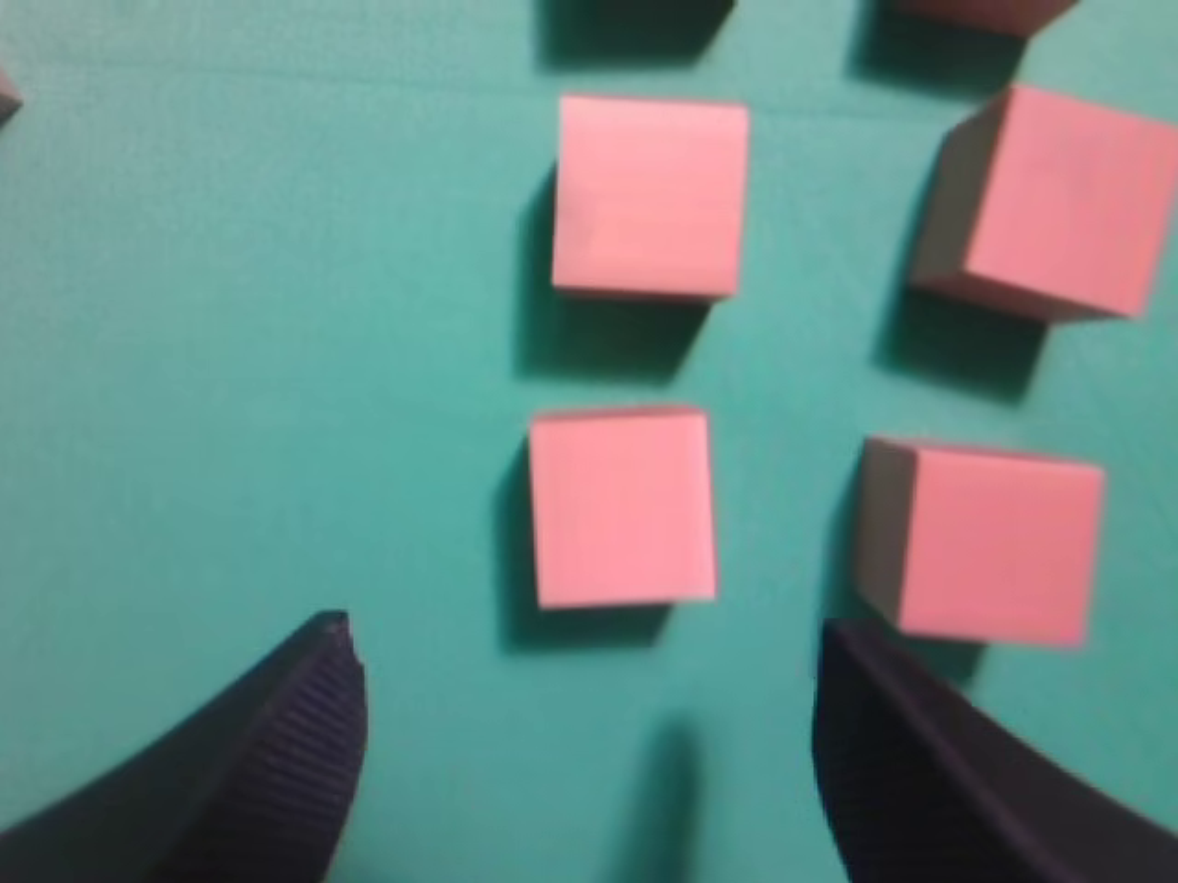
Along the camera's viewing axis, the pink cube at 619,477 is 5.8 in out.
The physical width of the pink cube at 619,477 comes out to 1.1 in.
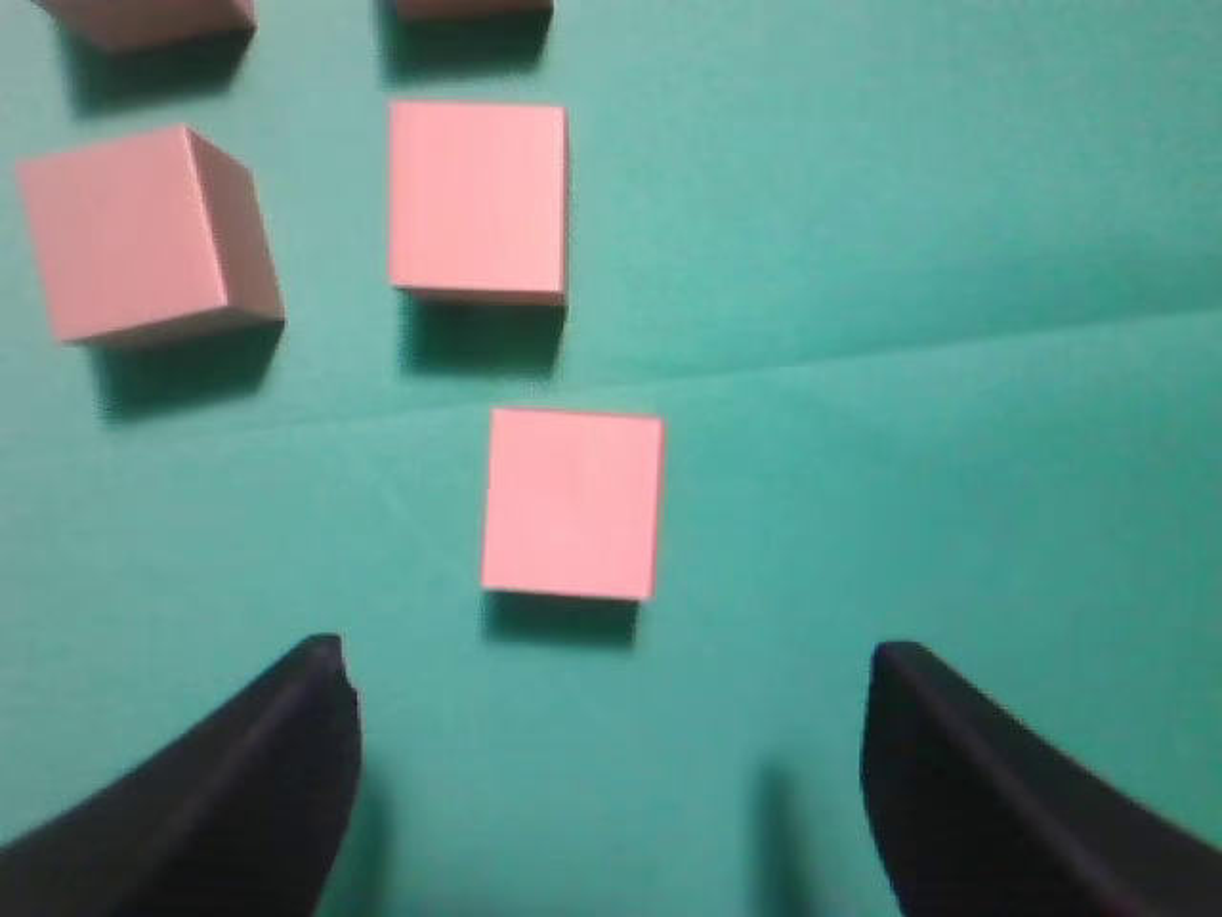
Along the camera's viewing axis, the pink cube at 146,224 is 6.1 in out.
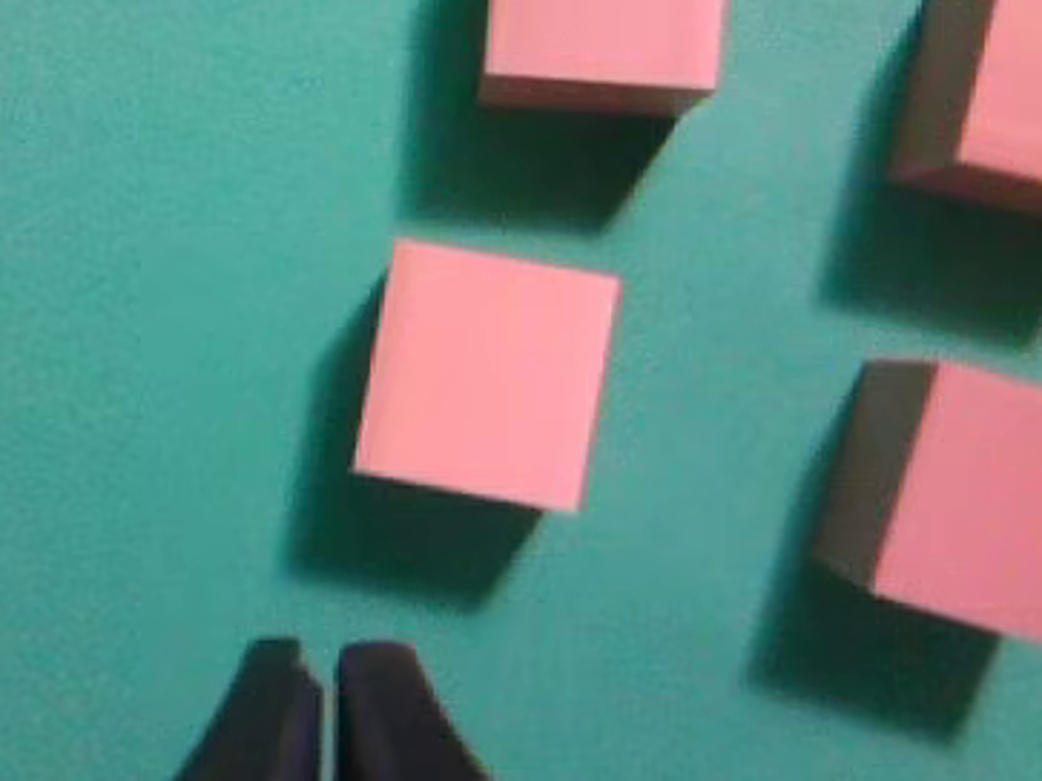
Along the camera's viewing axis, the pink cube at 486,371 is 7.4 in out.
